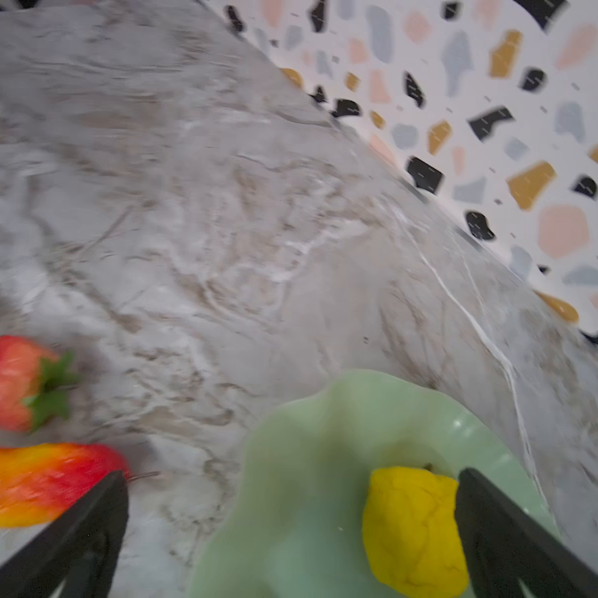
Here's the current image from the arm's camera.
Operator: For alignment with the red strawberry seen at [6, 380], would you move the gripper left or right?
Robot: left
Operator: Fingertips to the bumpy yellow chunk seen at [411, 538], what's the distance?
Robot: roughly 14.5 cm
Operator: Along the approach vector, what's the offset from the TCP to the red strawberry seen at [6, 380]?
Robot: roughly 8.8 cm
